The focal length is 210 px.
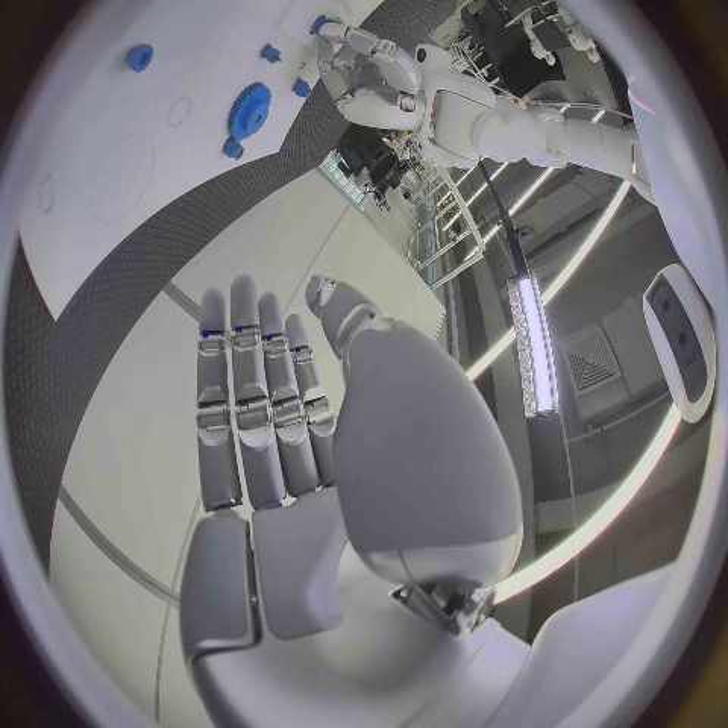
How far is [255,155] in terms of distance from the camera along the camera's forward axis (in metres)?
0.25

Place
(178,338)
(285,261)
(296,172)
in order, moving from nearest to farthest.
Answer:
(296,172) → (178,338) → (285,261)

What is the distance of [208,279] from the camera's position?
3.398 ft

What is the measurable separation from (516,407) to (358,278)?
224.5 centimetres

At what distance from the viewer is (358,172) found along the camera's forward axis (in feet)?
5.44

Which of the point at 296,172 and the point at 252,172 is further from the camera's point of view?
the point at 296,172

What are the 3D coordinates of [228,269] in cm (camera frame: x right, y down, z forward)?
(-82.1, -48.6, 110.3)

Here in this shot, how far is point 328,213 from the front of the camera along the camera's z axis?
1.35m

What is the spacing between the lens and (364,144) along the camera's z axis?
4.905 feet

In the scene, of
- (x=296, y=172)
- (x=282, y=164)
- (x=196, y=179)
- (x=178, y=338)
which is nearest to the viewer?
(x=196, y=179)

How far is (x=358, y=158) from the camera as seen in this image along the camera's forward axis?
1.59m

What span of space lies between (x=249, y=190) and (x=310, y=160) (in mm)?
294

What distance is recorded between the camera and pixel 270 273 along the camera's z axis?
126.0cm

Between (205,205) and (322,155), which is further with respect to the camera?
(322,155)

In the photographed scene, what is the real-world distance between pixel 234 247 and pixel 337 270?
725 millimetres

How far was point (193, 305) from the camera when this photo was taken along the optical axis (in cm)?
98.8

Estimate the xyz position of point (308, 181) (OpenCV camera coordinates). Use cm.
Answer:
(-35.3, -106.0, 123.6)

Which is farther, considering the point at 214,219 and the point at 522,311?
the point at 522,311

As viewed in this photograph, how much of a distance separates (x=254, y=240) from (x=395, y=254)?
1.02 m

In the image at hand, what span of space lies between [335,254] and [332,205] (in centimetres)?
30.8

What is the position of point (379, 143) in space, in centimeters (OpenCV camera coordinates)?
(20.3, -162.3, 146.1)

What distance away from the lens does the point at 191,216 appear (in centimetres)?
21.3

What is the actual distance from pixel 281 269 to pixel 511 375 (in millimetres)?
2749
